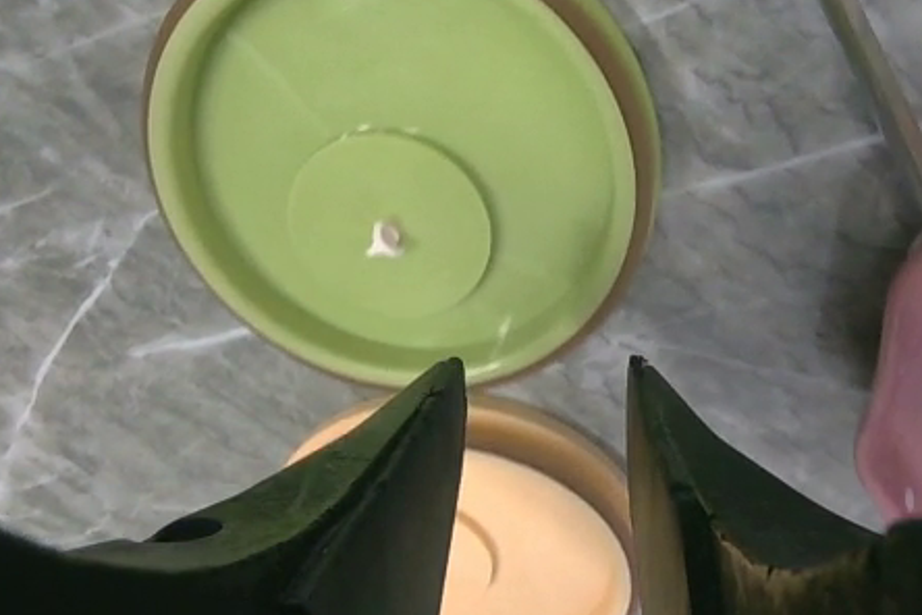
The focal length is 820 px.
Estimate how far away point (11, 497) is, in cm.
26.0
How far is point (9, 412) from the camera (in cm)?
24.0
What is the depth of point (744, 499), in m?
0.084
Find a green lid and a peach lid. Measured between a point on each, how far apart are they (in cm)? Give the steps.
Green lid: at (399, 117), depth ≈ 17.3 cm
Peach lid: at (538, 584), depth ≈ 24.5 cm
Gap across the image ≈ 12.9 cm
Depth gap = 24.5 - 17.3 = 7.2 cm
Straight-line distance = sqrt(gap across the image^2 + depth gap^2) = sqrt(12.9^2 + 7.2^2) = 14.8 cm
